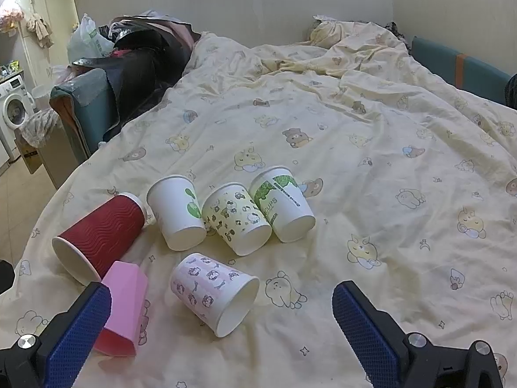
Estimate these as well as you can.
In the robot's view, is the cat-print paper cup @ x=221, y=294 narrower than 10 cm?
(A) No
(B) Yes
(B)

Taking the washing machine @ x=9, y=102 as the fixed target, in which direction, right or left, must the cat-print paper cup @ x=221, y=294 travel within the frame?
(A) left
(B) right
(A)

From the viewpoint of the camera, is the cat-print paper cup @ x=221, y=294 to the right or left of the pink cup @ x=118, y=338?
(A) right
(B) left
(A)

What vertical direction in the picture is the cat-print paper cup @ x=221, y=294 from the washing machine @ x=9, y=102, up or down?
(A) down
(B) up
(A)

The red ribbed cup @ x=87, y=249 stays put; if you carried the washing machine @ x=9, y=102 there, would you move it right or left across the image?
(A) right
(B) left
(A)

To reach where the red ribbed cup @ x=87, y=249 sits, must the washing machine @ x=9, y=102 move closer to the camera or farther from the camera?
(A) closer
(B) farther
(A)

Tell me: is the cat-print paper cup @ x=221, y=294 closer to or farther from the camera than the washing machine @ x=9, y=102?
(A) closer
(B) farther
(A)

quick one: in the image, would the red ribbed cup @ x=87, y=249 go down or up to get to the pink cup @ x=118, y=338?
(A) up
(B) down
(B)

